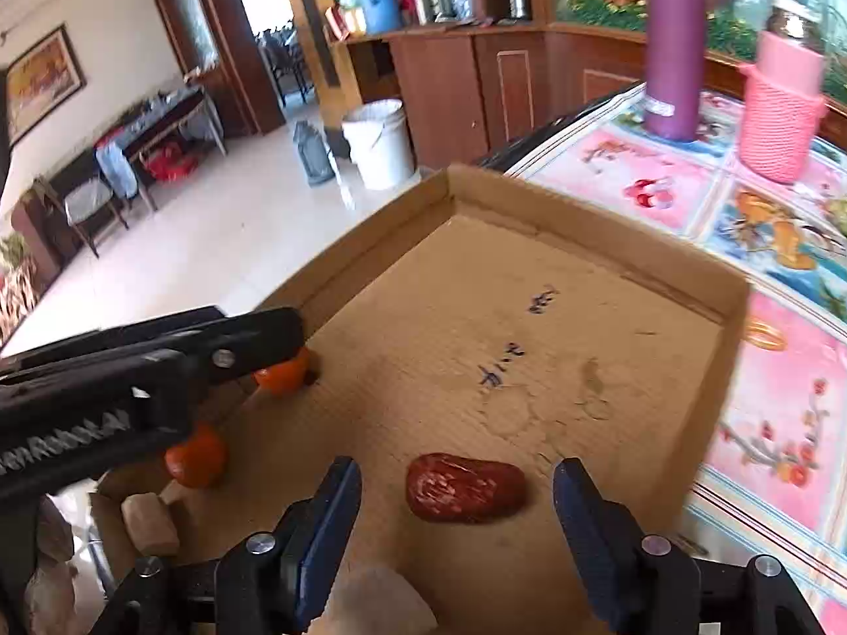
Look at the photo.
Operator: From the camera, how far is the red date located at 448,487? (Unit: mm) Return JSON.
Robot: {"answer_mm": 139}
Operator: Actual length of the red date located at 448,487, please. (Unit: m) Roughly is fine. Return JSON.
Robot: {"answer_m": 0.04}
